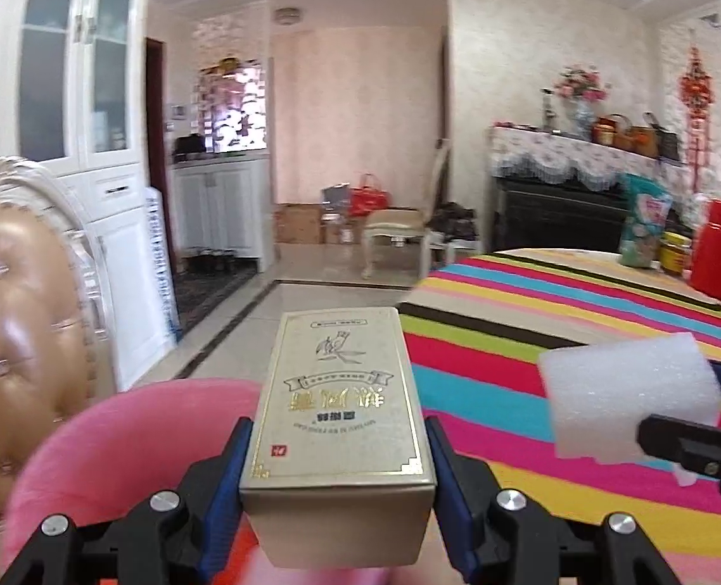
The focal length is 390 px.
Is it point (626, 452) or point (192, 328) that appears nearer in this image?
point (626, 452)

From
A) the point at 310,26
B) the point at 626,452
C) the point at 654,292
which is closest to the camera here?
the point at 626,452

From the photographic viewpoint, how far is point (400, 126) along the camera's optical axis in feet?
12.504

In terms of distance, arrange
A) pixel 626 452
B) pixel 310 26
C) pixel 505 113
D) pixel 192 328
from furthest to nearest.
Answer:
pixel 310 26 > pixel 505 113 > pixel 192 328 > pixel 626 452

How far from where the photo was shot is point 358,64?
3662 millimetres

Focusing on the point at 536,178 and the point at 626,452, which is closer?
the point at 626,452

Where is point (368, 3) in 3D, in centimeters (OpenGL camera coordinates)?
(11.3, 266.8, -286.4)

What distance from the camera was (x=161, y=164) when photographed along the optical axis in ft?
9.281

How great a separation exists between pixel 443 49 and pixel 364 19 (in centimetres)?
84.2

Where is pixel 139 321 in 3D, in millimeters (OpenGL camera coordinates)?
(-1056, -123, -1659)

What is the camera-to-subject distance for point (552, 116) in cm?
237.6

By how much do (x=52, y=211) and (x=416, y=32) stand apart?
13.346ft

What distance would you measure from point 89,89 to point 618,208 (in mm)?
2912

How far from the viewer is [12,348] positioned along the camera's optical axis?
0.345 meters

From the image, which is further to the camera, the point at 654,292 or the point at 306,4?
the point at 306,4

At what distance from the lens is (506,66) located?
7.769 feet

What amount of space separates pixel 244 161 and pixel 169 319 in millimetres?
1558

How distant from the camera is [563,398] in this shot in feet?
0.488

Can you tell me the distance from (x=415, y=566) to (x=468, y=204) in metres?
2.760

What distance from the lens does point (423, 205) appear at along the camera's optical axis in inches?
158.31

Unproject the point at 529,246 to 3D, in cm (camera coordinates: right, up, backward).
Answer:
(107.0, 30.7, -231.1)

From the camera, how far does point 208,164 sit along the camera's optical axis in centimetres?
295.2

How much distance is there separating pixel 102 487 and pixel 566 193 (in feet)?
8.687
